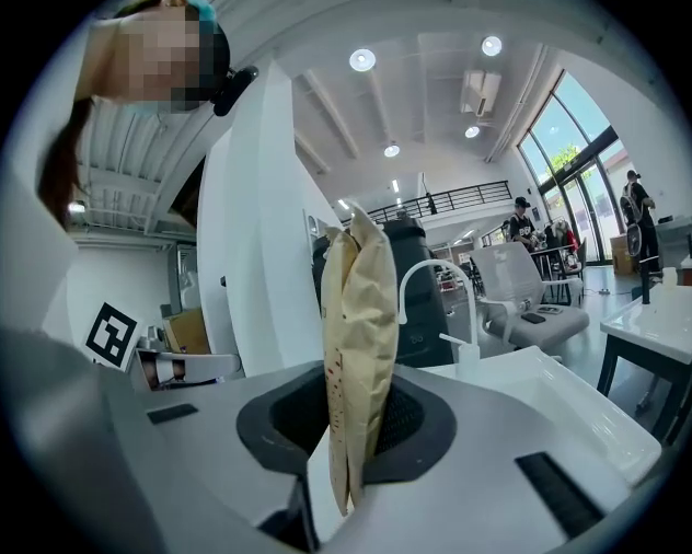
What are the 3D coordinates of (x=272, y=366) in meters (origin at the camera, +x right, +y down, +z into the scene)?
(-0.218, 0.263, 0.430)

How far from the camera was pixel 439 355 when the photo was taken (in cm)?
61.1

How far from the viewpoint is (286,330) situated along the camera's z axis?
45.9 cm

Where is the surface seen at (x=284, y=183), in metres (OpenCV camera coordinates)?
(-0.240, -0.363, 0.570)

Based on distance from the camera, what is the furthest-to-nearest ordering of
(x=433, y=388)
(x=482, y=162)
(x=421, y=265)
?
(x=482, y=162), (x=421, y=265), (x=433, y=388)

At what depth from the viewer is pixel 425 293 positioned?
63.5cm

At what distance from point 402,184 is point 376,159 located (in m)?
1.312

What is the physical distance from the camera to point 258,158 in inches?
17.88

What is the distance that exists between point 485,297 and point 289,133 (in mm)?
1421

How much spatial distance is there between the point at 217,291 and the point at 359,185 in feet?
20.256

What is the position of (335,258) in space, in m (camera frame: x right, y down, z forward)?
(-0.005, -0.009, 0.080)

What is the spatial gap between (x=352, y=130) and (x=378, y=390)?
611.6 cm

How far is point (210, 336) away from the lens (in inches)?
39.62

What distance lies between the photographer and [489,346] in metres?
0.761

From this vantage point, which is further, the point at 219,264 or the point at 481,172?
the point at 481,172

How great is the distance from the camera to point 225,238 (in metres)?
0.499

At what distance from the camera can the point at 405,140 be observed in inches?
169.03

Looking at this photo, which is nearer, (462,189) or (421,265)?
(421,265)

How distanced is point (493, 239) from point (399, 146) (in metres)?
4.487

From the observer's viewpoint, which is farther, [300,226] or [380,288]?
[300,226]

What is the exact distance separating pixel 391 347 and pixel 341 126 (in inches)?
231.62

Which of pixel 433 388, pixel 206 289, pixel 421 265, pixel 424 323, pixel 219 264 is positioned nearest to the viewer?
pixel 433 388

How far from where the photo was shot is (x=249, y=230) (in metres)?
0.452
